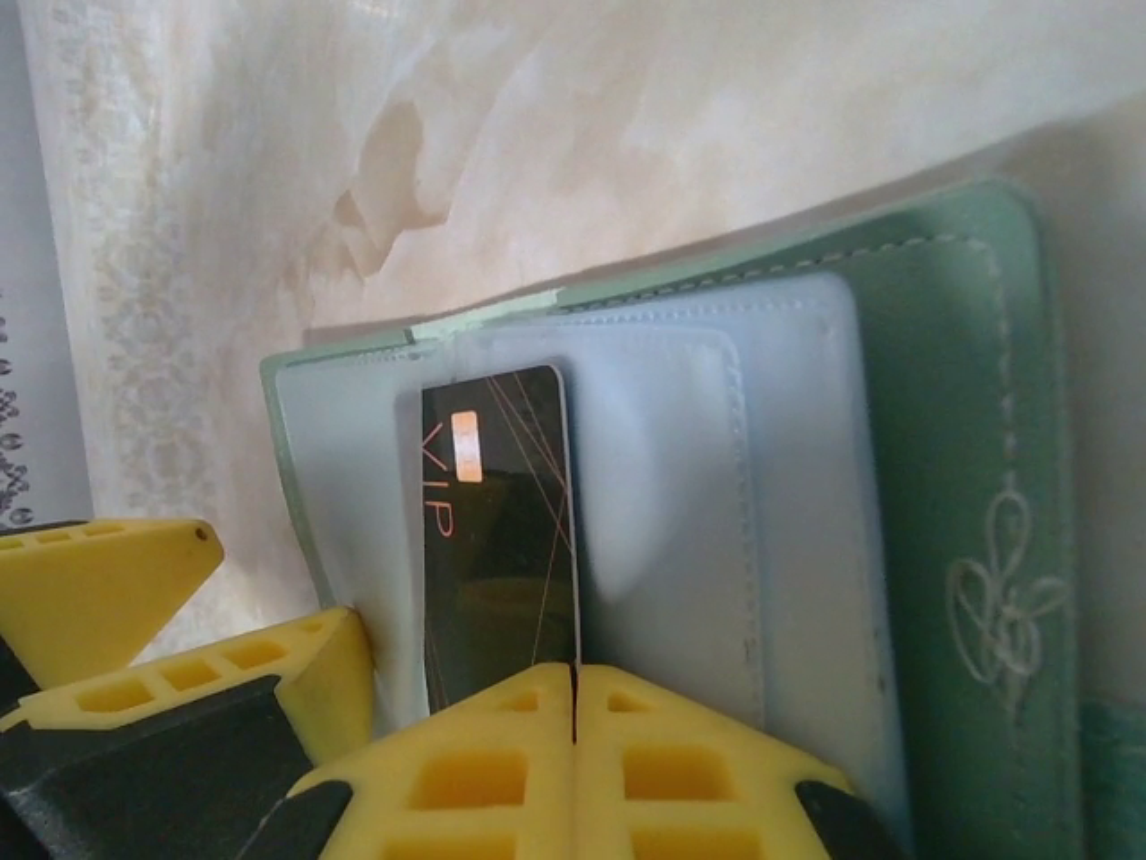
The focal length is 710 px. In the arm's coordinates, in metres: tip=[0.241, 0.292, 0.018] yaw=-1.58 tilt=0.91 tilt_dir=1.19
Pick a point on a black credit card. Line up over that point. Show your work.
Black credit card: pixel (498, 520)
Spot straight below the gripper: (614, 687)
Error right in the picture ≈ -0.023 m
Error up in the picture ≈ 0.020 m
Picture right, in the arm's axes = (cos(yaw), sin(yaw)) = (cos(-1.58), sin(-1.58)) = (-0.009, -1.000)
Picture up, in the arm's axes = (-sin(yaw), cos(yaw)) = (1.000, -0.009)
Move = error right · picture right + error up · picture up = -0.023 · (-0.009, -1.000) + 0.020 · (1.000, -0.009) = (0.020, 0.023) m
New position = tip + move = (0.241, 0.292) + (0.020, 0.023) = (0.261, 0.315) m
Distance to move = √(0.020² + 0.023²) = 0.030 m
Lined up already (within 0.02 m)? 0.030 ≥ 0.02, so no
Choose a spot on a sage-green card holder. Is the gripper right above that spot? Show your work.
Sage-green card holder: pixel (932, 412)
Spot straight below the gripper: (614, 687)
Error right in the picture ≈ 0.039 m
Error up in the picture ≈ 0.042 m
Picture right, in the arm's axes = (cos(yaw), sin(yaw)) = (cos(-1.58), sin(-1.58)) = (-0.009, -1.000)
Picture up, in the arm's axes = (-sin(yaw), cos(yaw)) = (1.000, -0.009)
Move = error right · picture right + error up · picture up = 0.039 · (-0.009, -1.000) + 0.042 · (1.000, -0.009) = (0.042, -0.039) m
New position = tip + move = (0.241, 0.292) + (0.042, -0.039) = (0.283, 0.253) m
Distance to move = √(0.042² + (-0.039)²) = 0.057 m
Lined up (within 0.02 m)? 0.057 ≥ 0.02, so no
